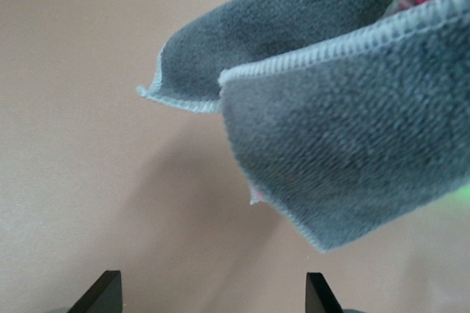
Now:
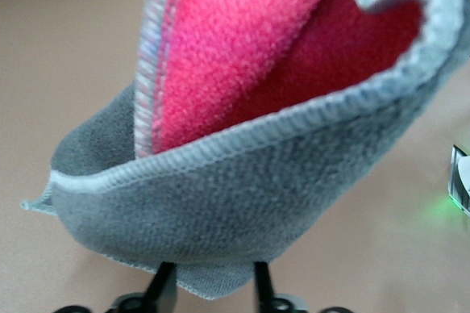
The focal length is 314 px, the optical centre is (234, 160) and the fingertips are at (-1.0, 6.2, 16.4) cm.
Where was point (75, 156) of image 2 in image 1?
[210, 39]
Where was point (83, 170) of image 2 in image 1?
[218, 56]
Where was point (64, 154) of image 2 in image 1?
[193, 38]
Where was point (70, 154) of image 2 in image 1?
[202, 37]
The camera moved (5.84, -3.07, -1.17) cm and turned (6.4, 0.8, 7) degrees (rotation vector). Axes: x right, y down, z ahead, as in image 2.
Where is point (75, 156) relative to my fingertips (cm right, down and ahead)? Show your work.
Same point in image 1: (210, 39)
Lens distortion: small
Without the rotation = (210, 39) rotated by (-6.4, -0.8, -7) degrees = (195, 81)
Parallax in x = 195 - 75 = 120 px
Pixels from centre = 195 - 234 = -39 px
Depth = (focal length * move right - pixels from centre * move ahead) / parallax = (314 * 5.84 - (-39) * (-1.17)) / 120 = (1833.76 - 45.63) / 120 = 1788.13 / 120 = 14.9 cm
Right of the camera = (x - centre x) * depth / focal length = (75 - 234) * 14.9 / 314 = -7.5 cm
Down from the camera = (y - centre y) * depth / focal length = (156 - 160) * 14.9 / 314 = -0.2 cm
From the fingertips = (right, down, depth) - fingertips = (-7.5, -0.2, 14.9) - (-1.0, 6.2, 16.4) = (-6.5, -6.4, -1.5) cm
Between the fingers? no
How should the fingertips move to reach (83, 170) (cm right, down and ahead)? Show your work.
Same point in image 1: (218, 56)
Lens distortion: small
Without the rotation = (218, 56) rotated by (-6.4, -0.8, -7) degrees = (204, 96)
Parallax in x = 204 - 83 = 121 px
Pixels from centre = 204 - 234 = -30 px
Depth = (focal length * move right - pixels from centre * move ahead) / parallax = (314 * 5.84 - (-30) * (-1.17)) / 121 = (1833.76 - 35.1) / 121 = 1798.66 / 121 = 14.9 cm
Right of the camera = (x - centre x) * depth / focal length = (83 - 234) * 14.9 / 314 = -7.2 cm
Down from the camera = (y - centre y) * depth / focal length = (170 - 160) * 14.9 / 314 = 0.5 cm
From the fingertips = (right, down, depth) - fingertips = (-7.2, 0.5, 14.9) - (-1.0, 6.2, 16.4) = (-6.2, -5.7, -1.5) cm
Between the fingers? no
